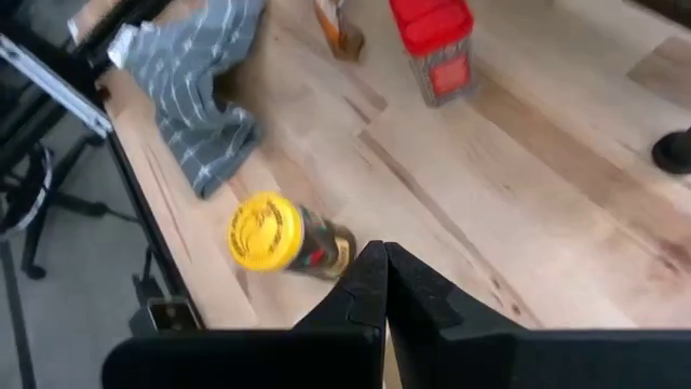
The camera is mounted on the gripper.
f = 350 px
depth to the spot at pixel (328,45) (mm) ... 360
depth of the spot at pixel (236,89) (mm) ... 408
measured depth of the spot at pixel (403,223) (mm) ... 291
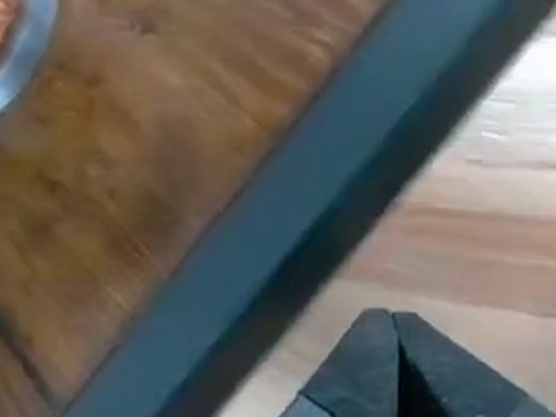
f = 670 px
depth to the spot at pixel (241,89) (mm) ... 105
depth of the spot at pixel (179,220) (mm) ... 106
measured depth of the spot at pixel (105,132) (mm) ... 120
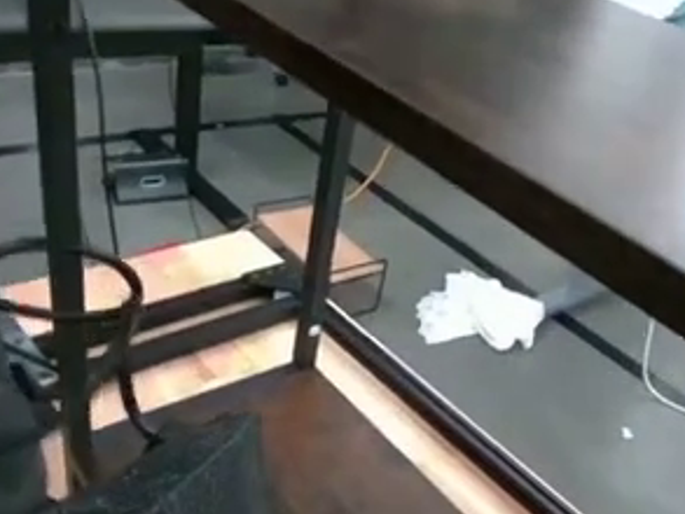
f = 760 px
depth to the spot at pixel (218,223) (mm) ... 2513
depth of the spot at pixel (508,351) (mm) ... 2222
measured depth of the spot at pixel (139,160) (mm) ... 2707
